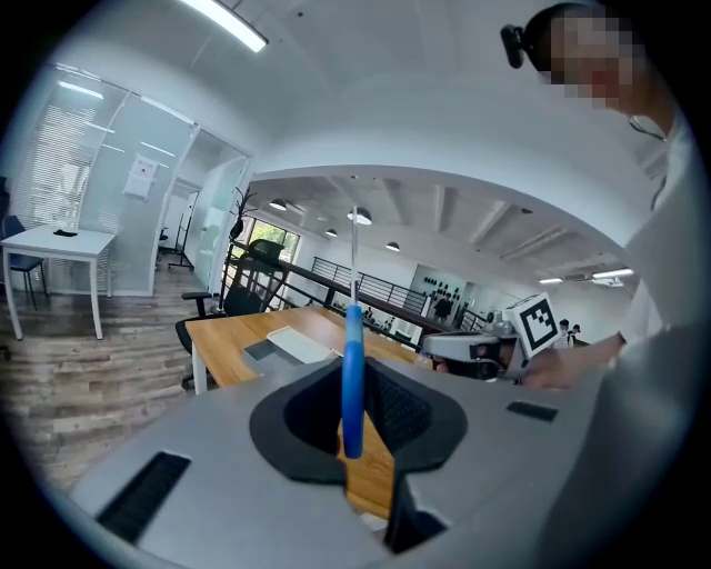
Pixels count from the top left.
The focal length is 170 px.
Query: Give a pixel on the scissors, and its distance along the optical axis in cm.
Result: I don't see any scissors in this image.
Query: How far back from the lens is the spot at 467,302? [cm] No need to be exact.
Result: 591 cm
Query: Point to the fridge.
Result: This image doesn't seem to have a fridge in it.
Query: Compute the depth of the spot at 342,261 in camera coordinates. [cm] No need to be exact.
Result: 759 cm
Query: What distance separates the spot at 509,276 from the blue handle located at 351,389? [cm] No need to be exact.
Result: 755 cm
